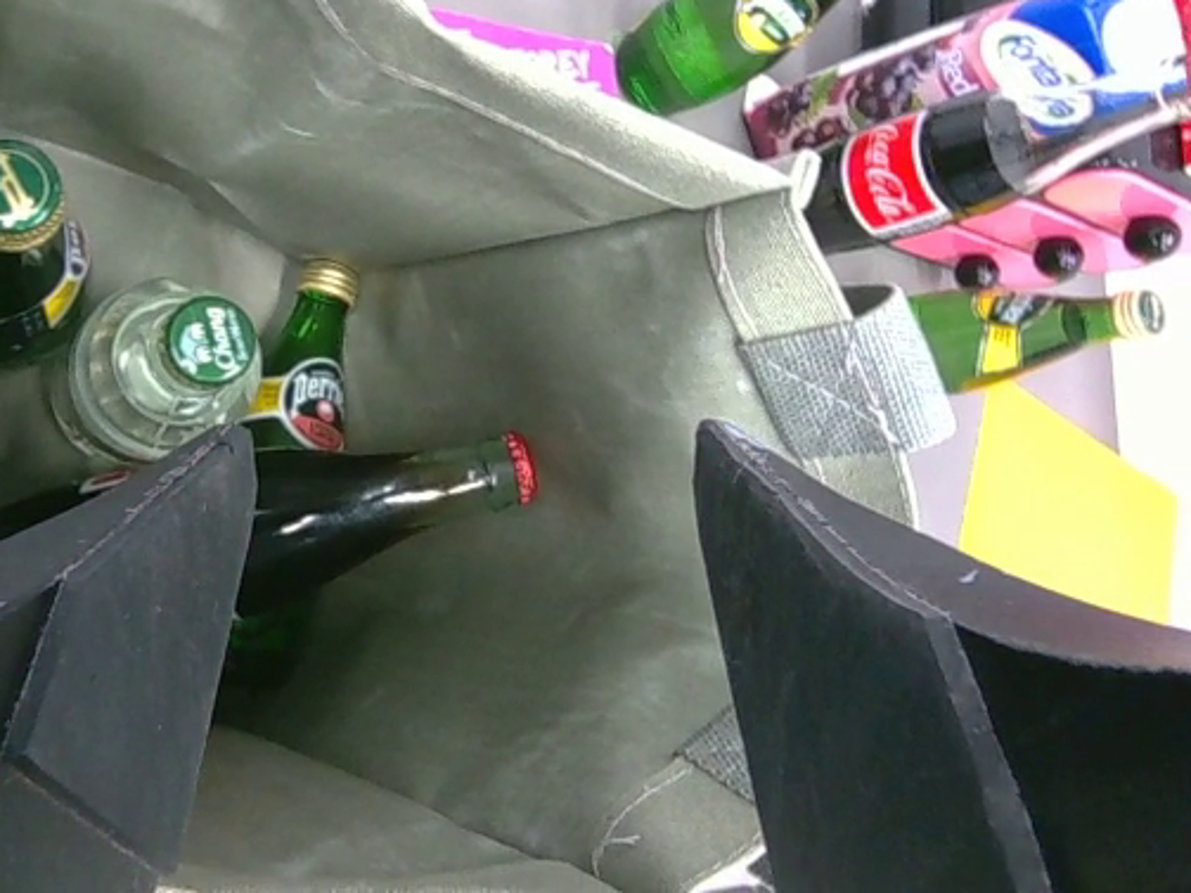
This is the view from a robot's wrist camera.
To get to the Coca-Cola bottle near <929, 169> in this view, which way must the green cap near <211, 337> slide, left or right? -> Right
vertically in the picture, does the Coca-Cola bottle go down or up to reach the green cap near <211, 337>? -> Down
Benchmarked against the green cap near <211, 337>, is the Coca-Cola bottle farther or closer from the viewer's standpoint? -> Farther
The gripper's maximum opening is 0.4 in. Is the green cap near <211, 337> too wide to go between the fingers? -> Yes
